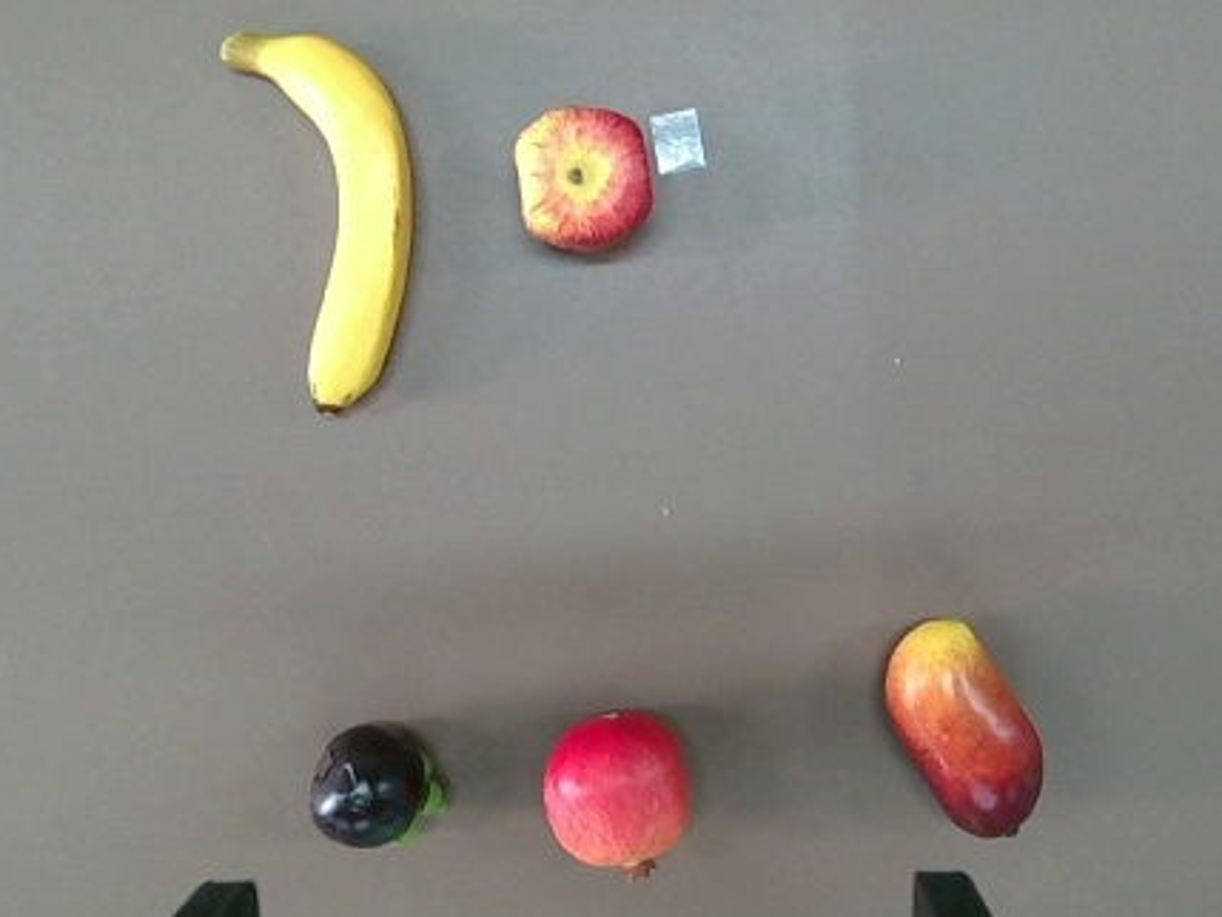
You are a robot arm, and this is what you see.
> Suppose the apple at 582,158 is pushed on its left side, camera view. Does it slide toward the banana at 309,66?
no
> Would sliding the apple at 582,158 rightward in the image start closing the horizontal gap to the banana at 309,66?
no
